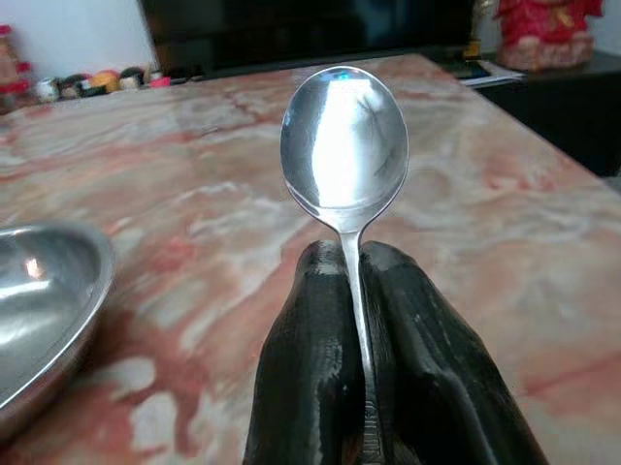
Between the surface at x=531, y=274 and the surface at x=191, y=317, what's the distance? Use a full sentence. Answer: The straight-line distance between the surface at x=531, y=274 and the surface at x=191, y=317 is 20.1 centimeters.
Q: distance between the surface at x=395, y=292 and the surface at x=115, y=238? Use a full sentence. Answer: The distance separating the surface at x=395, y=292 and the surface at x=115, y=238 is roughly 30.2 centimeters.
Looking at this photo, what's the depth of the surface at x=395, y=292? Use a full sentence. Answer: The surface at x=395, y=292 lies at roughly 7.3 centimeters from the camera.
Given 50 centimeters, is the surface at x=196, y=367 nearer the camera than that? Answer yes or no. Answer: Yes.
Which is farther from the spot the photo was taken from, the surface at x=147, y=280 or the surface at x=115, y=238? Use a full sentence. Answer: When the surface at x=147, y=280 and the surface at x=115, y=238 are compared by camera distance, the farther is the surface at x=115, y=238.
